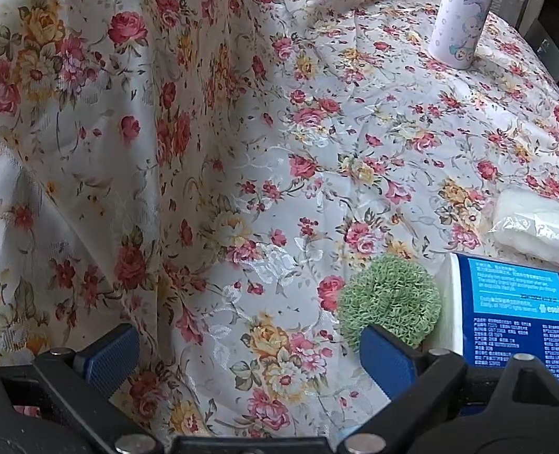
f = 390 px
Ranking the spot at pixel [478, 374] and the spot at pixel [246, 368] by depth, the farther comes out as the spot at pixel [246, 368].
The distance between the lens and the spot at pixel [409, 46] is 45.5 cm.
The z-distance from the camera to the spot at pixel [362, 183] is 31.1 cm.
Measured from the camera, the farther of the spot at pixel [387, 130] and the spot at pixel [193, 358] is the spot at pixel [387, 130].
